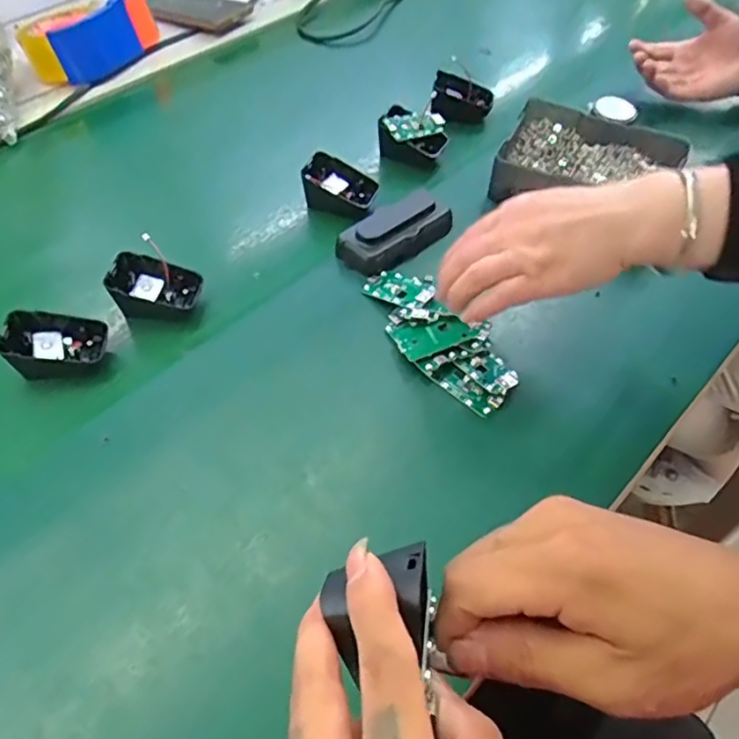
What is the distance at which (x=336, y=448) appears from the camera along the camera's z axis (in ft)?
1.365

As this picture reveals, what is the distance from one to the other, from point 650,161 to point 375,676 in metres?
0.557

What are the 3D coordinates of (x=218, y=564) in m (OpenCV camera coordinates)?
(-0.091, 0.117, 0.362)

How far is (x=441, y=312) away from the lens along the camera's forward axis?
0.462 metres

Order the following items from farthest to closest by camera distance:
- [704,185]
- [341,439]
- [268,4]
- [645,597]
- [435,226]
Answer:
1. [268,4]
2. [435,226]
3. [341,439]
4. [704,185]
5. [645,597]

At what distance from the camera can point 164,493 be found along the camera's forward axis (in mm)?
385

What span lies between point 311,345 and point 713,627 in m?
0.325

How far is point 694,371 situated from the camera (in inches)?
17.81

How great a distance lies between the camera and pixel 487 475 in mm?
426

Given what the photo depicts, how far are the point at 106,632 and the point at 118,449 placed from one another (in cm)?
11.6

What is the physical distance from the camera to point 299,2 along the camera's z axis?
2.795 ft

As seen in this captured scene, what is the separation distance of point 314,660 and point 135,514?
0.709 ft

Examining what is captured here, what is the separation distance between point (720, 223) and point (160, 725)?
420 millimetres

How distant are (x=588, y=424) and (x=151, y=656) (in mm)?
333

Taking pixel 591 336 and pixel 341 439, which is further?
pixel 591 336

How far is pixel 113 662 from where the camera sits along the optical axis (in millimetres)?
336

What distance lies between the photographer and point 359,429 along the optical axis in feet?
1.394

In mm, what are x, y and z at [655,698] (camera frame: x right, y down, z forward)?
(96, 111, 203)

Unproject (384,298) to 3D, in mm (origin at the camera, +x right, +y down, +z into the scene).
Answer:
(12, -57, 486)

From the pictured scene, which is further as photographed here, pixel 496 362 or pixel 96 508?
pixel 496 362

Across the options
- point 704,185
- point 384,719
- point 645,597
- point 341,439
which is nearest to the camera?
point 384,719

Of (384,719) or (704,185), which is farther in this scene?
(704,185)

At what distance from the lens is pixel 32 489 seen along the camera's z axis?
0.397 metres
